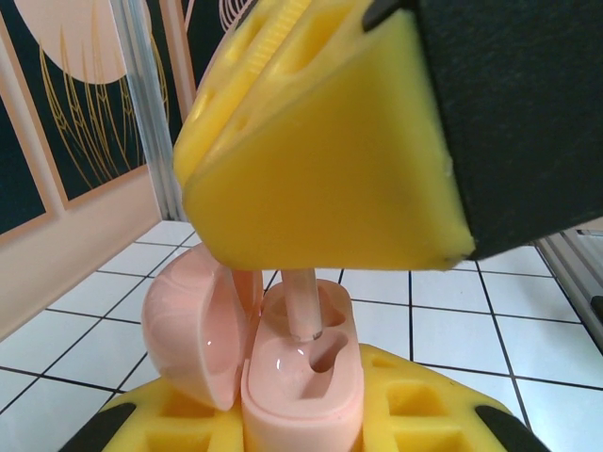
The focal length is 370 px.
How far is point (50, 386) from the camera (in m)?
0.40
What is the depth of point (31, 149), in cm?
52.7
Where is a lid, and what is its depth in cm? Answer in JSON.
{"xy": [195, 322], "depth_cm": 5.5}
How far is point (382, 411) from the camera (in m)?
0.06
